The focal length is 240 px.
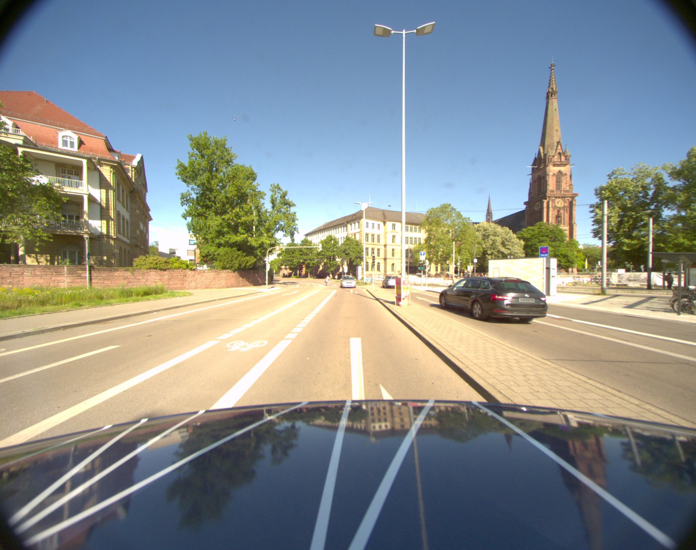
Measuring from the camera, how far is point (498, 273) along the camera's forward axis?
63.9ft

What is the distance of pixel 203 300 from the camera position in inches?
666

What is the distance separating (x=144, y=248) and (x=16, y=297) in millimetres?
45845

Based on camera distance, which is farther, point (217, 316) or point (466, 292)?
point (217, 316)

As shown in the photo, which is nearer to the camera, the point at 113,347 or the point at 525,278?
the point at 113,347

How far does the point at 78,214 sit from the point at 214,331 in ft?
116

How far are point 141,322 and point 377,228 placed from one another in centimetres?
7404

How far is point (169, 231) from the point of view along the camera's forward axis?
246 feet

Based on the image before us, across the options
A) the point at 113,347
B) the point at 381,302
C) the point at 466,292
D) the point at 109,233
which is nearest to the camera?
the point at 113,347

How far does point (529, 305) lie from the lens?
7.12 meters

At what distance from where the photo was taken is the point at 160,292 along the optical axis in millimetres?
18154

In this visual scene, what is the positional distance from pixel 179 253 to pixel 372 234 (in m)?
60.9

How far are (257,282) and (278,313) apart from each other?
89.4 ft

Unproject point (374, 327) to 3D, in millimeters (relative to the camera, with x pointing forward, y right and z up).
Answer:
(7824, 824, -1586)

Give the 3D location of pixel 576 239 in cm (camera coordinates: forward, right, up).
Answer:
(7919, 7374, 1223)

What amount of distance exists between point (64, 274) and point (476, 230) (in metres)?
76.4

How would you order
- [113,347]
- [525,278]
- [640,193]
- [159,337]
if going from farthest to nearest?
1. [640,193]
2. [525,278]
3. [159,337]
4. [113,347]

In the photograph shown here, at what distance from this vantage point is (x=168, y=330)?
27.0ft

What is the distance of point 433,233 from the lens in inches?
2674

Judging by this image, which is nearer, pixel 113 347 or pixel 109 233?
pixel 113 347

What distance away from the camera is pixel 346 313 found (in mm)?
10844

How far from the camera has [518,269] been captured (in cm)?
1833

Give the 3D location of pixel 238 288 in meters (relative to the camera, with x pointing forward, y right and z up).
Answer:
(31.44, -14.28, -1.33)
